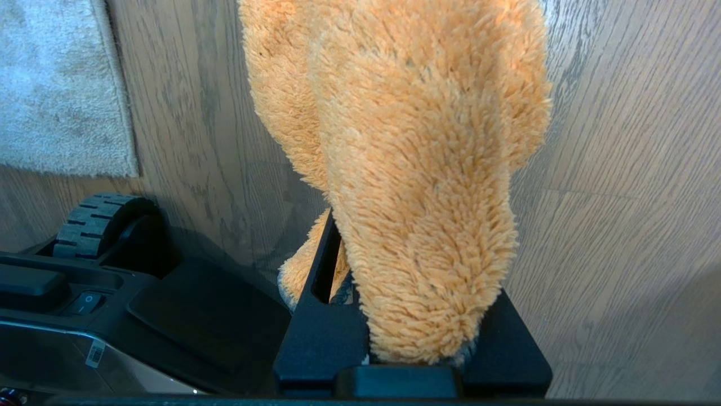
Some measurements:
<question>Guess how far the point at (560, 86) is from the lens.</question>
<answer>398 millimetres</answer>
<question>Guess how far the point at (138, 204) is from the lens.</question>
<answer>464 millimetres</answer>
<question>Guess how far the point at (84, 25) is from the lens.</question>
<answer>393 millimetres</answer>
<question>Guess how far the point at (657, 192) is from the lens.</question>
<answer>450 millimetres</answer>
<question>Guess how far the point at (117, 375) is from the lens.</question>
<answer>304 millimetres</answer>
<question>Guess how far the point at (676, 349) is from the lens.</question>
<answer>575 millimetres</answer>
